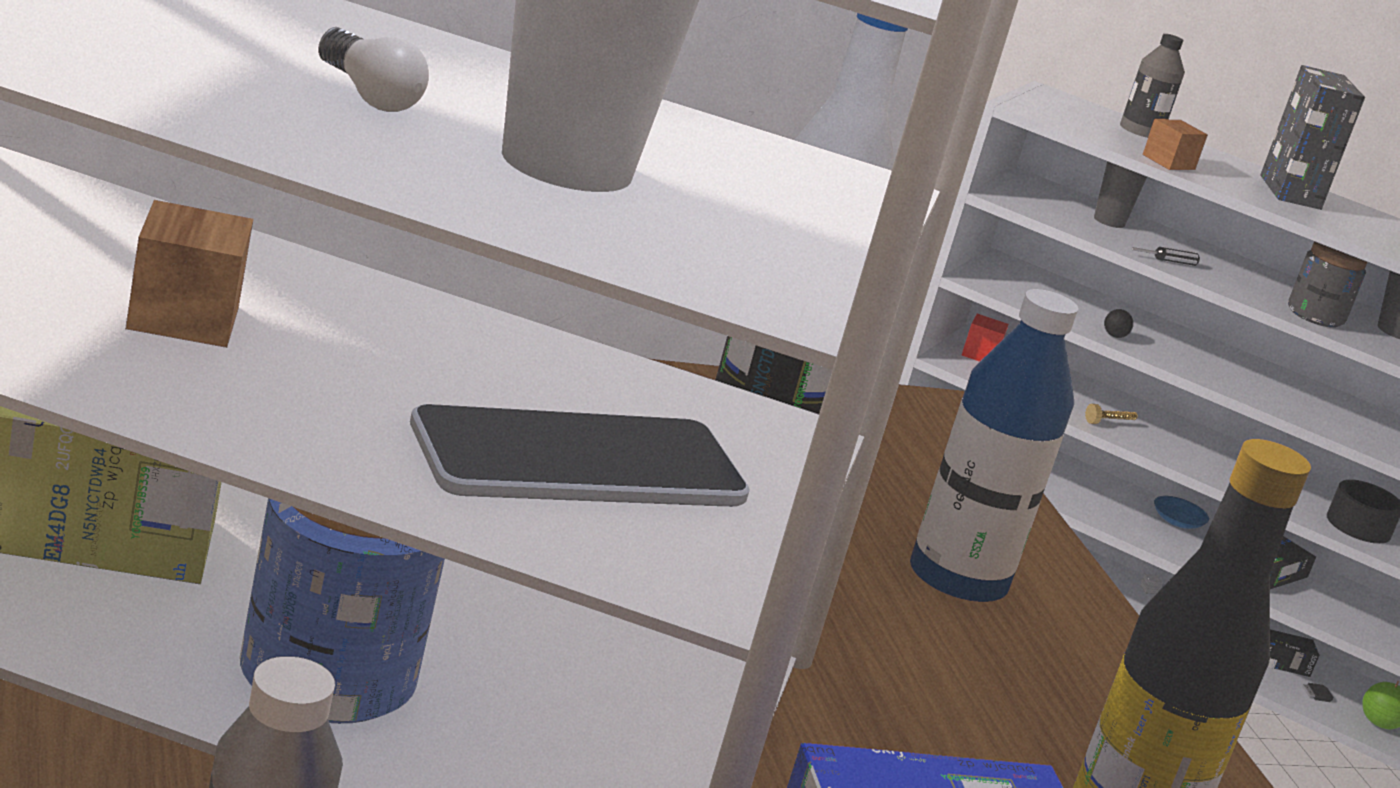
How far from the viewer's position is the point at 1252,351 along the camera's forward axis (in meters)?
3.11

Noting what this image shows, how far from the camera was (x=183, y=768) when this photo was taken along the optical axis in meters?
0.93

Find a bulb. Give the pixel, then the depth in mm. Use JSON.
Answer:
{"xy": [378, 67], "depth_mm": 910}

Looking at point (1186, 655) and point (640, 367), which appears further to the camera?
point (640, 367)

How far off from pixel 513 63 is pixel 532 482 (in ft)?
0.58

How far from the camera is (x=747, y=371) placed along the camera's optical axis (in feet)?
4.19

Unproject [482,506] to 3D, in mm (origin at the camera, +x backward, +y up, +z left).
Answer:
(-915, -48, 92)

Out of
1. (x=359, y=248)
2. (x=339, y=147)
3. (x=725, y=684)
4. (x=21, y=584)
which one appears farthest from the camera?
(x=359, y=248)

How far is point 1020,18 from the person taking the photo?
12.254ft

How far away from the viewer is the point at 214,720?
95.8cm

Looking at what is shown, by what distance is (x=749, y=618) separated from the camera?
88.5 cm

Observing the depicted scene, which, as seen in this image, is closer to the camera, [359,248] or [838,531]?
[838,531]

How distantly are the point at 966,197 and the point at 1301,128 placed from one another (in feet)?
1.51

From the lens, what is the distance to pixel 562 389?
1036 mm

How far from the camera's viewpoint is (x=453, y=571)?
3.675 ft

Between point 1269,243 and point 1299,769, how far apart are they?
73.2 cm

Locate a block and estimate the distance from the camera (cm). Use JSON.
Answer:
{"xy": [188, 273], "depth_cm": 97.2}

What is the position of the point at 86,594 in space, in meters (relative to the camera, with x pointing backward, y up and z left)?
(-1.022, -0.095, 0.290)

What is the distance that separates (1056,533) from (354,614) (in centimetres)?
54.5
